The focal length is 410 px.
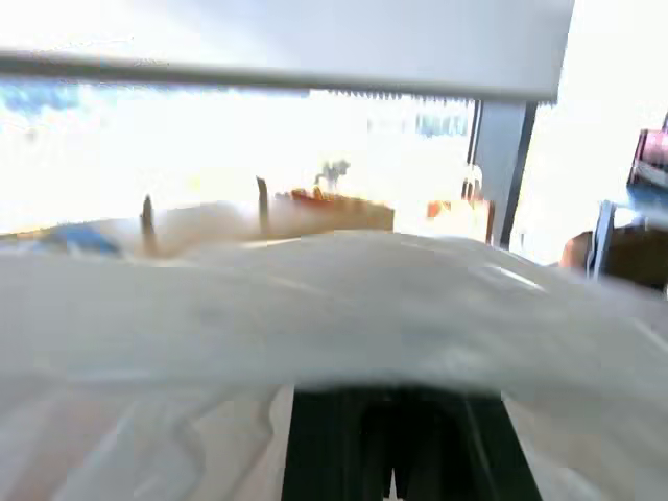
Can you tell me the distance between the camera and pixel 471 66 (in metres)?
0.779

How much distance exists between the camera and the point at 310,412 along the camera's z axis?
63 millimetres

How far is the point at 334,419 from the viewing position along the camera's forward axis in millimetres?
64

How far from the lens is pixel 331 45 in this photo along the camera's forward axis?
2.063ft

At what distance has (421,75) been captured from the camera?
2.403 ft

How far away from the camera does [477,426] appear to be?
63 mm

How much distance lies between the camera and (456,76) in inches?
30.40

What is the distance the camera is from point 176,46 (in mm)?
522
